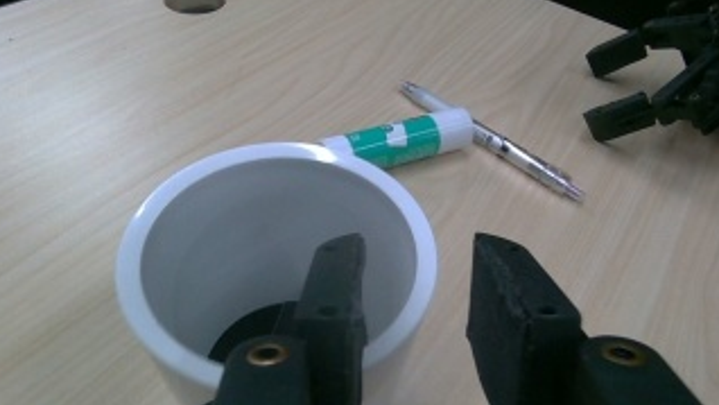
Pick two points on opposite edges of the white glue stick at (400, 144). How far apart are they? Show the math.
Real size ≈ 2.2 cm
Opposite edges: (395, 123), (404, 161)
Size in pixels = √((404 − 395)² + (161 − 123)²) = 39 px
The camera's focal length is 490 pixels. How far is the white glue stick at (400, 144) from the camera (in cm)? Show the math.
Depth = focal length × real size / size in pixels = 490 × 2.2 / 39 = 27.6 cm
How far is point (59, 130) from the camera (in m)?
0.297
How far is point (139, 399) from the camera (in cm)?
20.2
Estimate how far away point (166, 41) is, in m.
0.368
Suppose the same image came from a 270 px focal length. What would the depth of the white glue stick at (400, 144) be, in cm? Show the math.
Depth = focal length × real size / size in pixels = 270 × 2.2 / 39 = 15.2 cm
